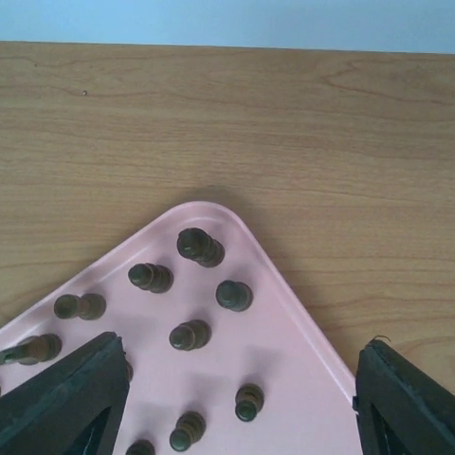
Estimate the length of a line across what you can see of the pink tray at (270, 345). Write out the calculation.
Actual span ≈ 12.3 cm
Edge pixels: (149, 224), (149, 438)
Span in the image = 438 - 224 = 214 px
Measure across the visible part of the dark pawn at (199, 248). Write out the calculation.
Actual span ≈ 1.6 cm
Edge pixels: (194, 261), (207, 233)
Span in the image = √((207 - 194)² + (261 - 233)²) = 31 px
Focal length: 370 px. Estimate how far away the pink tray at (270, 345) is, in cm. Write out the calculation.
Distance from the camera = focal length · actual span / span in the image = 370 · 12.3 / 214 = 21.3 cm
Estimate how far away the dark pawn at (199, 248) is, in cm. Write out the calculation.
Distance from the camera = focal length · actual span / span in the image = 370 · 1.6 / 31 = 19.1 cm
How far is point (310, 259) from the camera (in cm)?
22.2
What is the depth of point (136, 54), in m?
0.268
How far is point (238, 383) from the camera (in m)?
0.210
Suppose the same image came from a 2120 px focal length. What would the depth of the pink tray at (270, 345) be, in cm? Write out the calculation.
Distance from the camera = focal length · actual span / span in the image = 2120 · 12.3 / 214 = 121.9 cm
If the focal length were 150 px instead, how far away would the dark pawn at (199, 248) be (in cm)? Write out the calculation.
Distance from the camera = focal length · actual span / span in the image = 150 · 1.6 / 31 = 7.7 cm
